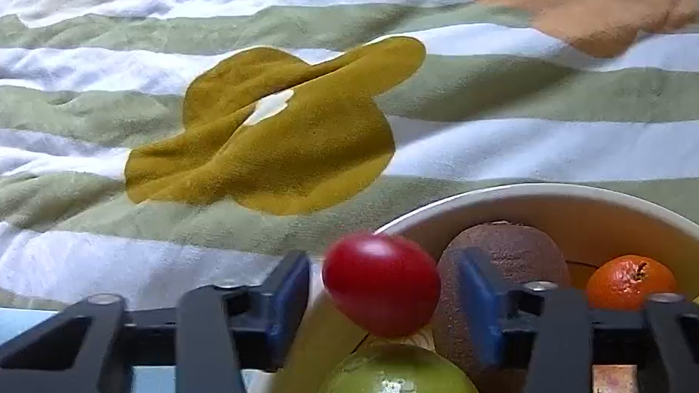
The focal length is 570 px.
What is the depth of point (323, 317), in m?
0.17
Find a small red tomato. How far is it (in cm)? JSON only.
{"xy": [381, 293], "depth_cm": 13.7}
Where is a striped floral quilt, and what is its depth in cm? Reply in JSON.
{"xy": [317, 2], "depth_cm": 66.3}
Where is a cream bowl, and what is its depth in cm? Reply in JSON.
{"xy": [545, 197], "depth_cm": 20.7}
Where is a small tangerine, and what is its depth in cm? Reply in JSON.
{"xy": [629, 281], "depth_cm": 18.4}
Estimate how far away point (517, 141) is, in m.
0.50
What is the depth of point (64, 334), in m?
0.08
